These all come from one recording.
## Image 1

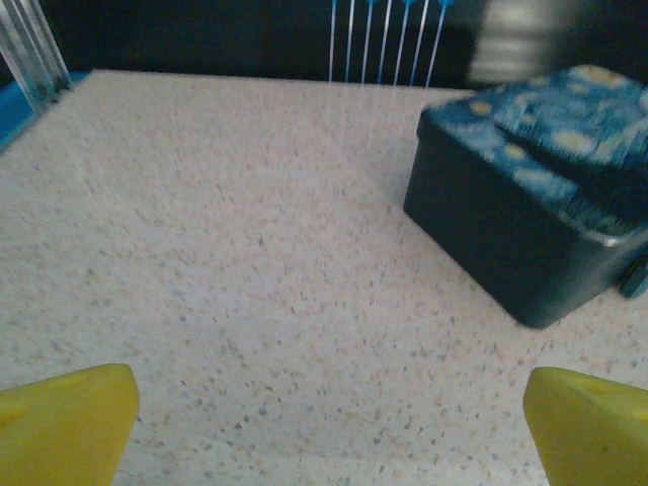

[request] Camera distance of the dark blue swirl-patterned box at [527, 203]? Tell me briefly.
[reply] The depth is 187 millimetres.
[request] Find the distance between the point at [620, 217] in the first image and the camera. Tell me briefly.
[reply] Close to 174 millimetres.
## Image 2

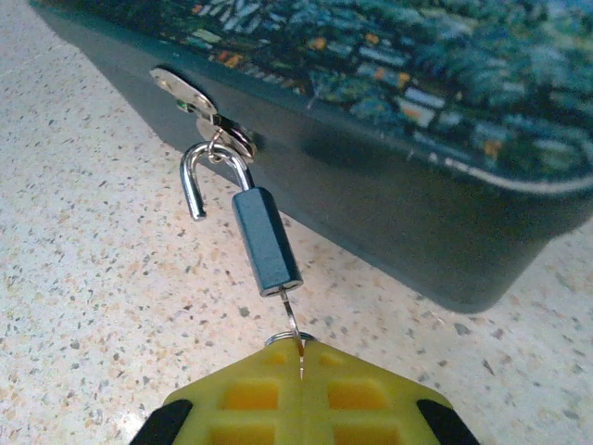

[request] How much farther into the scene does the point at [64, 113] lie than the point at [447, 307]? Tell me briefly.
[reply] Something like 103 millimetres.
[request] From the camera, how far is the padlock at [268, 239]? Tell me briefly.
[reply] I'd say 86 millimetres.
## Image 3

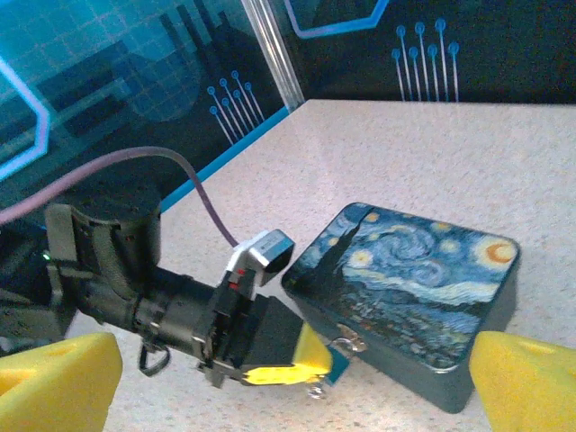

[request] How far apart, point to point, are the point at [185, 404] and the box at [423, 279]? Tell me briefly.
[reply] The distance is about 273 millimetres.
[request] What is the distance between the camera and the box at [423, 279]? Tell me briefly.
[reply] 283 millimetres.
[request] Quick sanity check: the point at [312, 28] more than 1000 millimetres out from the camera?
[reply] No.
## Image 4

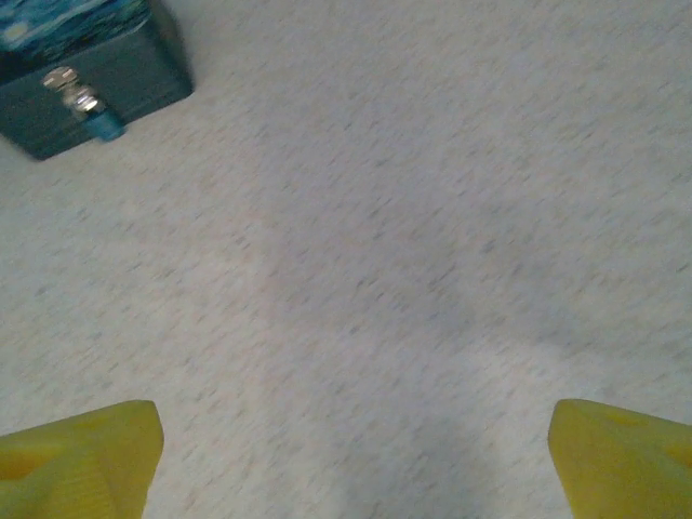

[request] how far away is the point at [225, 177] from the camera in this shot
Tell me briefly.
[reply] Close to 342 millimetres.
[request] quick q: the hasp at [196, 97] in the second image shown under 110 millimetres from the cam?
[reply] Yes.
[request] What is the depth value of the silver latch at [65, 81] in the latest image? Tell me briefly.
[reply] The camera is 332 millimetres from the silver latch at [65, 81] in the latest image.
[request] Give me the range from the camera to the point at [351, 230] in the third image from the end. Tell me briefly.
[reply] Somewhere near 107 millimetres.
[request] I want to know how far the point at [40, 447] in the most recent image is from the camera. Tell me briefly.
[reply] Somewhere near 72 millimetres.
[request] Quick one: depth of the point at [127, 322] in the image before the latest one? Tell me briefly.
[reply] Roughly 269 millimetres.
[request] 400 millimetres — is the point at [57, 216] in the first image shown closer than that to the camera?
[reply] Yes.
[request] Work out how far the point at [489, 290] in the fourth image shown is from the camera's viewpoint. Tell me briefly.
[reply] Somewhere near 266 millimetres.
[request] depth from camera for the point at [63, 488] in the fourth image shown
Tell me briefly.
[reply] 65 millimetres or so.
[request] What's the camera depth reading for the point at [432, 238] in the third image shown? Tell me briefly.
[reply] Maybe 309 millimetres.
